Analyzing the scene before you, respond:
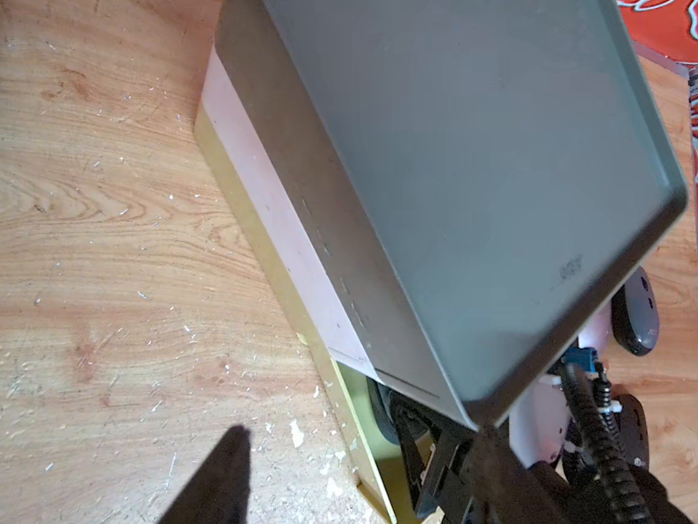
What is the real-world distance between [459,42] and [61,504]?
0.36 meters

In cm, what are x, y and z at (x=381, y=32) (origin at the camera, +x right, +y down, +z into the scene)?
(1.3, -8.7, 15.7)

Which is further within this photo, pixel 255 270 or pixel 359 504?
pixel 359 504

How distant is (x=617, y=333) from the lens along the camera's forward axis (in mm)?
527

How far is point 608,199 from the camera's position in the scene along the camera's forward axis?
212mm

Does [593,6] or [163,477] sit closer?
[593,6]

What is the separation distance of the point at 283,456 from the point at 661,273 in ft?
1.87

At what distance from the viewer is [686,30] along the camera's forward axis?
0.58 meters

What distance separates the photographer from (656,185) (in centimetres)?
23.2

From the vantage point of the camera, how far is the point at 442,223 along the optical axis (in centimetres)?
16.7

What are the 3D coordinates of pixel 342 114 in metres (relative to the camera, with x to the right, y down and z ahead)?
(-0.002, -0.052, 0.150)

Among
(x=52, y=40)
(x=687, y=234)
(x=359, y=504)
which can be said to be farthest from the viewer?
(x=687, y=234)

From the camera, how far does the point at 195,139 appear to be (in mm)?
319

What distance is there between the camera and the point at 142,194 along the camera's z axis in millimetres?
311

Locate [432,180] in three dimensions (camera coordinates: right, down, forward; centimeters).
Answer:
(3.4, -3.2, 16.5)

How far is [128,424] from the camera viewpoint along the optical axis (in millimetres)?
308

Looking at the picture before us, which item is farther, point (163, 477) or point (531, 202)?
point (163, 477)

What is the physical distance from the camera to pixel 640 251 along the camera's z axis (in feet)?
0.70

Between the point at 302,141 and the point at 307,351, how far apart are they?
0.24m

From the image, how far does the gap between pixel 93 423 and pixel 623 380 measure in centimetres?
58.2

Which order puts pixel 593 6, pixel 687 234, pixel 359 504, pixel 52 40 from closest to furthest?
pixel 593 6 → pixel 52 40 → pixel 359 504 → pixel 687 234

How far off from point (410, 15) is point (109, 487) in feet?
1.10

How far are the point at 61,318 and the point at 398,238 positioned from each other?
256 millimetres
